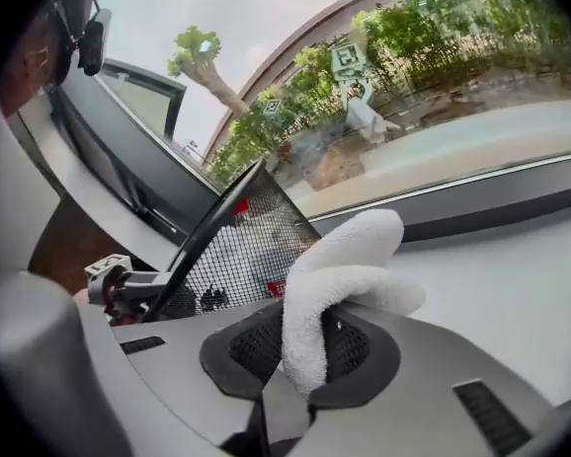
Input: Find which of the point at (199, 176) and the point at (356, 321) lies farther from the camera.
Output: point at (199, 176)
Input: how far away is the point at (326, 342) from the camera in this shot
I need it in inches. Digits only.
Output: 3.4
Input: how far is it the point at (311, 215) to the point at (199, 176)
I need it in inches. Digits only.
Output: 13.2
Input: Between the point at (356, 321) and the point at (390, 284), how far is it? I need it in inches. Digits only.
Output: 1.5
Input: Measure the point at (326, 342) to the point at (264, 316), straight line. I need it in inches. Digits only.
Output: 1.9
